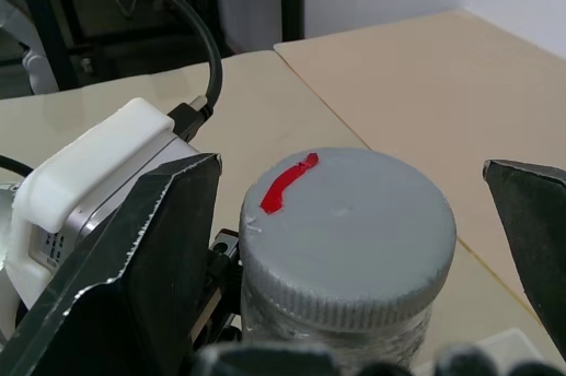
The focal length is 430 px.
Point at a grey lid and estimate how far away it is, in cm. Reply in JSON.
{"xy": [353, 257], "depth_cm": 7.4}
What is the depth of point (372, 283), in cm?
7.0
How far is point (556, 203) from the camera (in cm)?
7.5
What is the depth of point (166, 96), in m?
0.528
